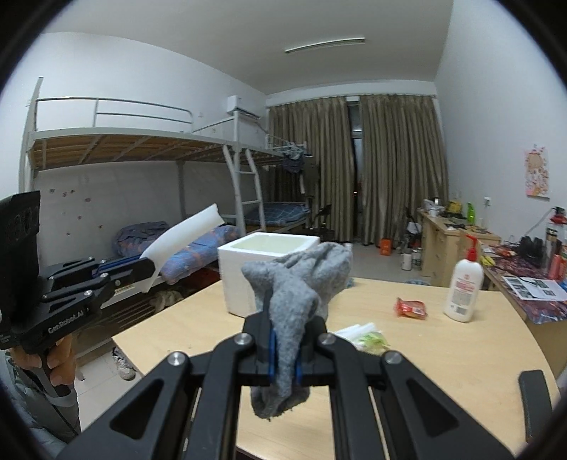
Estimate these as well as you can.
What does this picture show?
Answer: A black gripper holds a grey piece of fabric over a light wooden table in a room with bunk beds, curtains and desks.
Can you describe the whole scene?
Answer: The view is of a dormitory-like room with metal bunk beds on the left, long curtains at the back and cluttered desks on the right. In front is a light wooden table with several items on it, including a white box and a bottle. Black gripper equipment is visible at the bottom and on the left, with a person's hand near the left one.
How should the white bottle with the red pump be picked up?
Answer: Grip it around the body and keep it upright, without pressing the pump.
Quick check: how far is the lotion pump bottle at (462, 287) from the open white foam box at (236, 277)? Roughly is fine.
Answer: 0.5 meters
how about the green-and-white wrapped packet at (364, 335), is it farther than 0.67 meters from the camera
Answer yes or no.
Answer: no
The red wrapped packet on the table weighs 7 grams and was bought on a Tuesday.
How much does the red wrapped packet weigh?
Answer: It weighs 7 grams.
